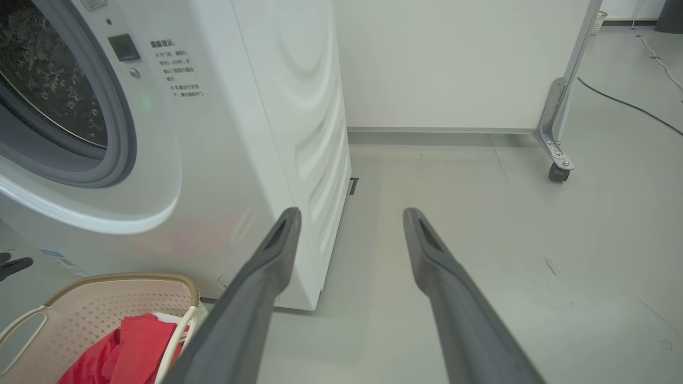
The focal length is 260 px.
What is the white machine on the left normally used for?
Washing clothes
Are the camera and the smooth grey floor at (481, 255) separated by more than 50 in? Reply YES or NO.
NO
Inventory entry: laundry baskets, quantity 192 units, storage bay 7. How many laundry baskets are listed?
192 units
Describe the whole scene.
A white front-loading washing machine stands on the left, with a pale laundry basket holding red fabric in front of it. Two grey gripper fingers reach in from the bottom of the view. Behind them are a smooth grey floor and a white panel with a wheeled metal foot.
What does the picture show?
It shows a gripper's view of a white washing machine, a laundry basket with red fabric and a white panel on a grey floor.
